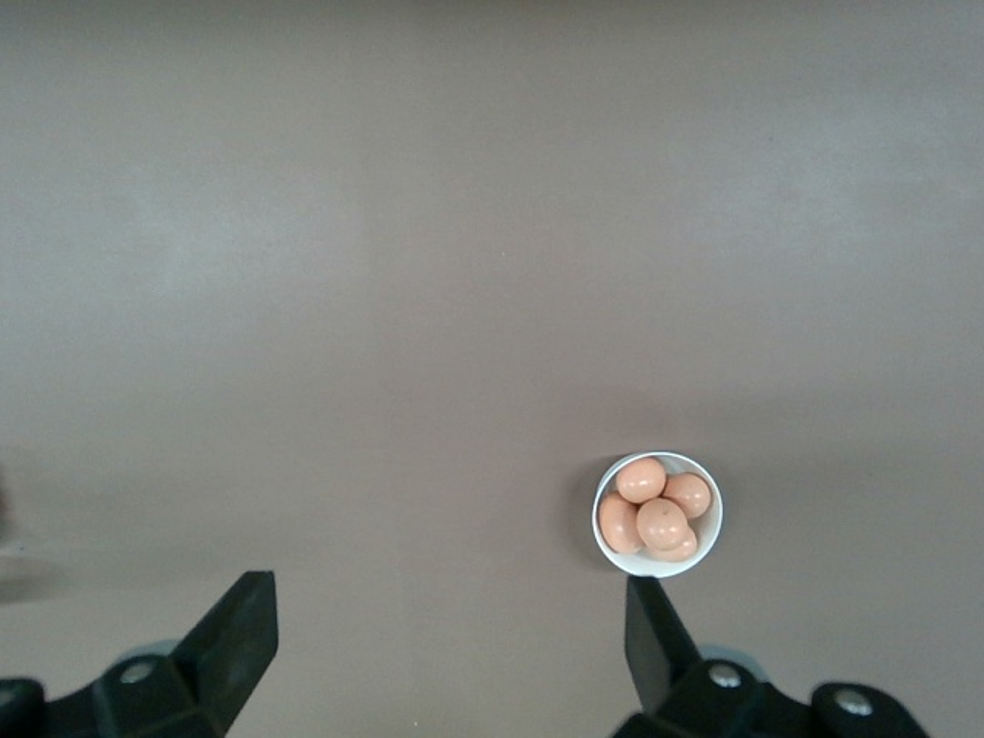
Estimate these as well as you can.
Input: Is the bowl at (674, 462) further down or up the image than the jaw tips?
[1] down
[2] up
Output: 2
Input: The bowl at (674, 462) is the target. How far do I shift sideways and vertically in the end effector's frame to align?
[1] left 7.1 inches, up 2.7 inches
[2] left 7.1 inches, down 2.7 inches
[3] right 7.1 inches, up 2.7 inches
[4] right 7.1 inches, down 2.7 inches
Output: 4
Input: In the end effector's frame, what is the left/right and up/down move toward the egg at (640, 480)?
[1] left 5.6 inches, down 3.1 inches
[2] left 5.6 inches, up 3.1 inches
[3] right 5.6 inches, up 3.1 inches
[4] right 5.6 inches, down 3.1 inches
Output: 4
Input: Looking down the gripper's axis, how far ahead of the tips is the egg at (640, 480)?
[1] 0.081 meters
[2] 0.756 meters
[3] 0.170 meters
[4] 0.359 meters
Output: 4
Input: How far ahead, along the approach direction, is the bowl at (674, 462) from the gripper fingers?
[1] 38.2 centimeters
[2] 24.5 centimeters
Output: 1
